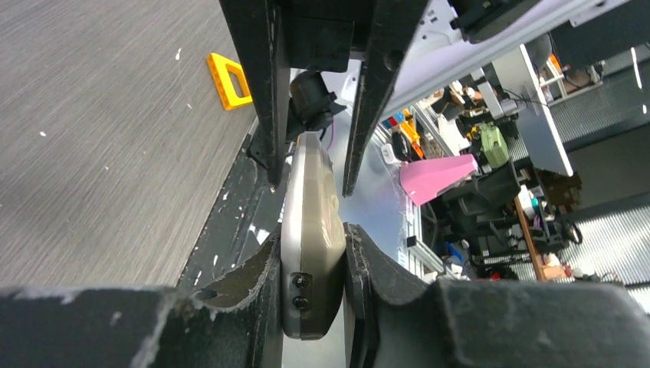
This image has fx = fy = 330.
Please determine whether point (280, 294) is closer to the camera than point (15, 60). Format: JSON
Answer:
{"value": true}
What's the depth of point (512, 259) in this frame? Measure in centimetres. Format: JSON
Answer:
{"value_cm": 338}
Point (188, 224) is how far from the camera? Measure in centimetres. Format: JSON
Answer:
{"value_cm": 41}
